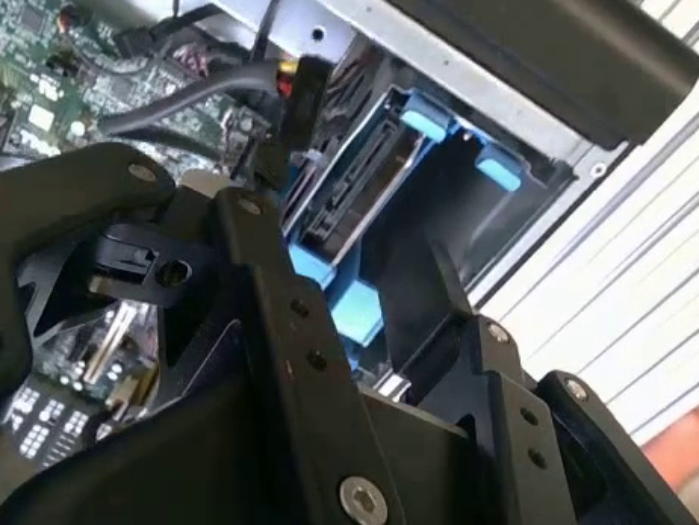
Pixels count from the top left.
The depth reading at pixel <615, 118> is 19 centimeters.
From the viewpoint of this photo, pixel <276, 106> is 35 centimeters away.
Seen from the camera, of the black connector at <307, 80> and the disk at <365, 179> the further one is the disk.
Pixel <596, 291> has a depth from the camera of 42 centimeters.
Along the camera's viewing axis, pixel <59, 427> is 45 centimeters out.
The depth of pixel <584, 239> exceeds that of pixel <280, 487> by 33 centimeters.
